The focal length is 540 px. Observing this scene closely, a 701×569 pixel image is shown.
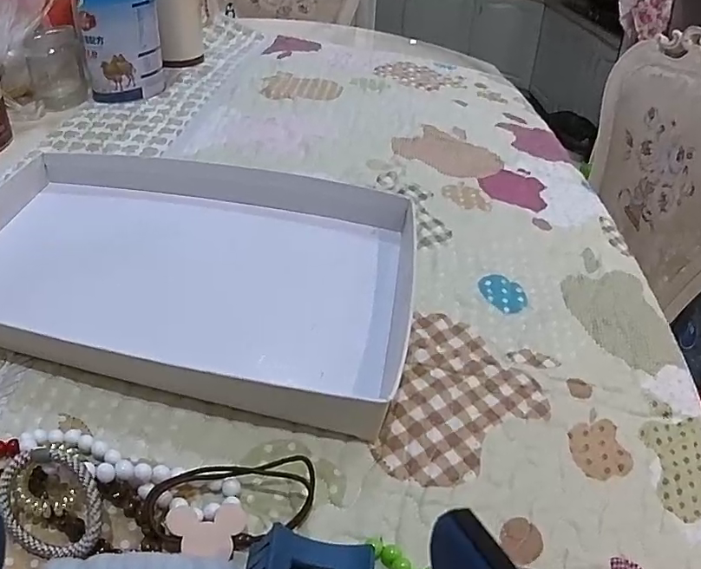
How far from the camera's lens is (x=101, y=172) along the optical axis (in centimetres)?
43.3

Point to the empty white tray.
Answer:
(397,296)

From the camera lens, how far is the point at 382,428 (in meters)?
0.288

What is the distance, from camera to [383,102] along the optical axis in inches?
26.34

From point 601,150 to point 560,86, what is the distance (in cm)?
216.1

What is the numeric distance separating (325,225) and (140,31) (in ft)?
1.234

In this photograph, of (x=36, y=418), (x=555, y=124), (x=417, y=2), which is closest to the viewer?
(x=36, y=418)

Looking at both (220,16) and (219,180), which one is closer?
(219,180)

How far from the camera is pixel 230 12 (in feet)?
2.794

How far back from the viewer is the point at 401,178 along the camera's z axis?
1.680ft

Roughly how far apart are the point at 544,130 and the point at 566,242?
0.954 ft

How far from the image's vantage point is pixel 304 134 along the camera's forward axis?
1.855ft

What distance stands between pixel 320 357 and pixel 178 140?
0.328 metres

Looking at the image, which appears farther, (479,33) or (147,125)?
(479,33)

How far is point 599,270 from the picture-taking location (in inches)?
17.67

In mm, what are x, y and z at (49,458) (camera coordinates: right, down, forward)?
(-136, 79, 206)

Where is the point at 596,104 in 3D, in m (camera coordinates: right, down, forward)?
(1.268, -0.907, 2.354)

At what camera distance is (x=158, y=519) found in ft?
0.718
